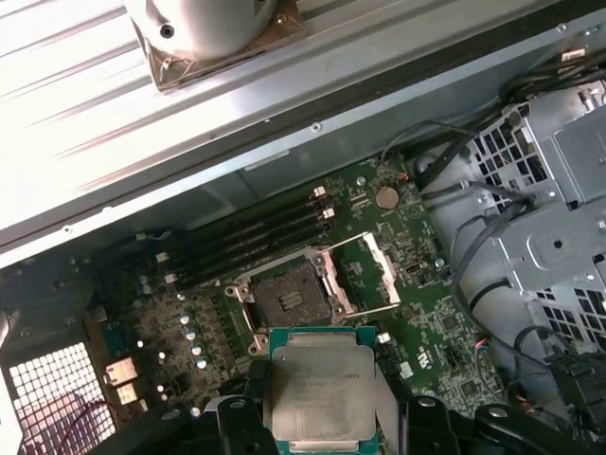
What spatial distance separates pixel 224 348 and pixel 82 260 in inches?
5.29

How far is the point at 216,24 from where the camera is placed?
1.080 feet

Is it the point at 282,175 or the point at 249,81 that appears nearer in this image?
the point at 282,175

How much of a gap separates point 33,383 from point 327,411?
0.659 ft

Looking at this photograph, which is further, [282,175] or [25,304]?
[282,175]

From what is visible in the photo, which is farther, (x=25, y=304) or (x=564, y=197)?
(x=564, y=197)

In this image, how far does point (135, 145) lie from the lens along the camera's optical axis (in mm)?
372

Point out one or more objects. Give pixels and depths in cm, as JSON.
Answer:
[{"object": "case wall", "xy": [312, 161], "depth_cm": 28.5}, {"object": "grey drive cage", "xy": [549, 190], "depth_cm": 26.4}, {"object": "cpu cover", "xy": [378, 275], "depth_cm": 33.3}, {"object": "green board", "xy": [445, 323], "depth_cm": 32.9}]

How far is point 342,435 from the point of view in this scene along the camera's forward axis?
15.3 cm

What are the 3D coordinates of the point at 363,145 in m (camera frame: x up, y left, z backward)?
(0.068, -0.049, -0.296)

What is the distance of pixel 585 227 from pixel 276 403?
0.237 metres

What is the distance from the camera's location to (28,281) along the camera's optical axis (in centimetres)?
22.8

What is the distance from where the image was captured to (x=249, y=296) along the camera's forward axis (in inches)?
13.07

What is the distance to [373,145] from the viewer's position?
31.0cm

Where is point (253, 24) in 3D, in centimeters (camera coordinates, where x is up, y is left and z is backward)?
(19.3, 4.4, -34.7)

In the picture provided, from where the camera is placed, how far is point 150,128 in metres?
0.373

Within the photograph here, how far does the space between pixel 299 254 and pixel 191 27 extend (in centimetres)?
22.3

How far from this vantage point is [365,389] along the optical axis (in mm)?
155
